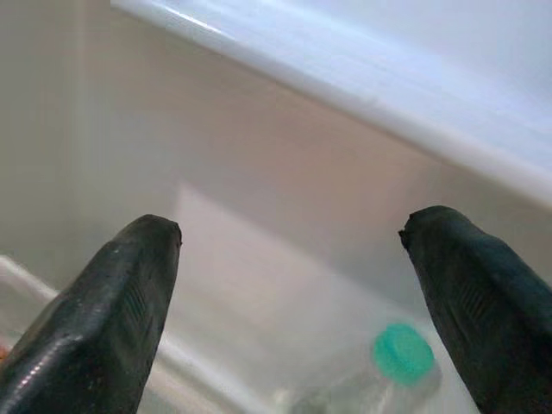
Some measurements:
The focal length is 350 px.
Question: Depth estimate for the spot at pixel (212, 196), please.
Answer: The depth is 24.0cm.

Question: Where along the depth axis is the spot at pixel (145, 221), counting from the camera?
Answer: 8.7cm.

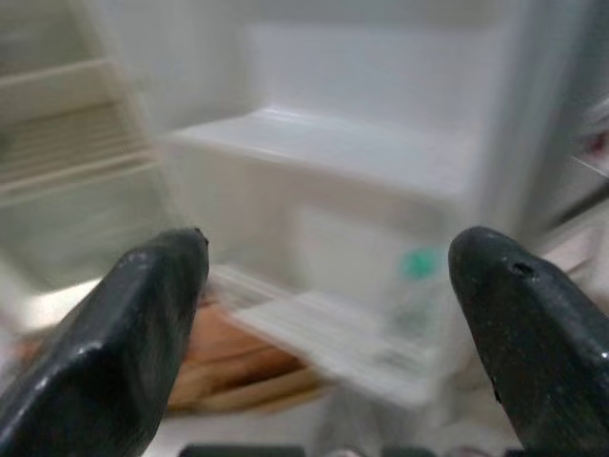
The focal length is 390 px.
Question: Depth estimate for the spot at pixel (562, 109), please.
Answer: The depth is 24.5cm.

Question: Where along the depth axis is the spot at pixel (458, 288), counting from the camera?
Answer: 9.7cm.

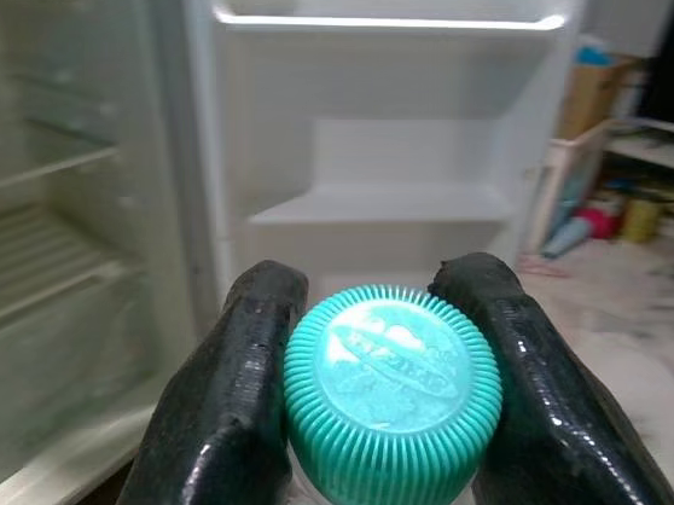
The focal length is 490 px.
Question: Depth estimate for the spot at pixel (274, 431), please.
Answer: The depth is 6.3cm.

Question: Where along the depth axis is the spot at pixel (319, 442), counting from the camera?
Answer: 6.4cm.

